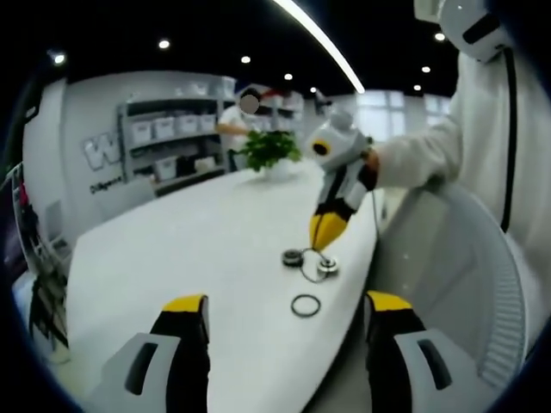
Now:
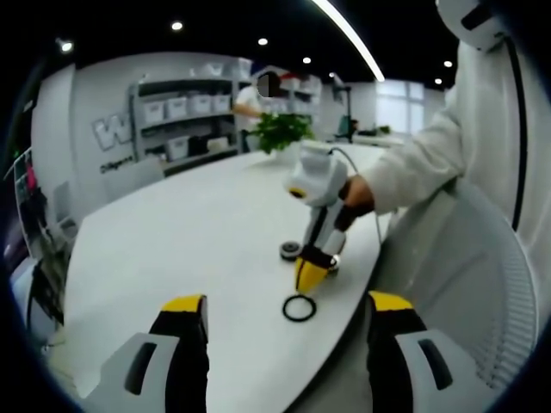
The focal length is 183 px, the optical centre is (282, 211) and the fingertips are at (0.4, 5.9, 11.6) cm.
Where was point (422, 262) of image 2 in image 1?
[414, 267]
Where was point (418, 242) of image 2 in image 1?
[409, 246]
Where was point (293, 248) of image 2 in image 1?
[295, 254]
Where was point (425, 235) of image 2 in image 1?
[416, 238]
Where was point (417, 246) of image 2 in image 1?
[408, 251]
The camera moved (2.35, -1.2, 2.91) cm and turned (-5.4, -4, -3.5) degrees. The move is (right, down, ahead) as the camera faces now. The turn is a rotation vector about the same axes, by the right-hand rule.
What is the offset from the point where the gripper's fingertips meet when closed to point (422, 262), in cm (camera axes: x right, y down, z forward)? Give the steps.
In image 1: (414, 267)
Lens distortion: too large to triangulate
Depth by eye ≈ 20.2 cm
Right of the camera ≈ 20.3 cm
Down from the camera ≈ 7.5 cm
From the fingertips = (right, down, depth) − fingertips = (20.3, 7.5, 20.2) − (0.4, 5.9, 11.6) = (19.9, 1.6, 8.6) cm
Between the fingers? no
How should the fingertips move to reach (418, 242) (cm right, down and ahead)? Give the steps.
In image 1: (409, 246)
Lens distortion: too large to triangulate
Depth by eye ≈ 24.1 cm
Right of the camera ≈ 22.7 cm
Down from the camera ≈ 5.1 cm
From the fingertips = (right, down, depth) − fingertips = (22.7, 5.1, 24.1) − (0.4, 5.9, 11.6) = (22.3, -0.8, 12.5) cm
Between the fingers? no
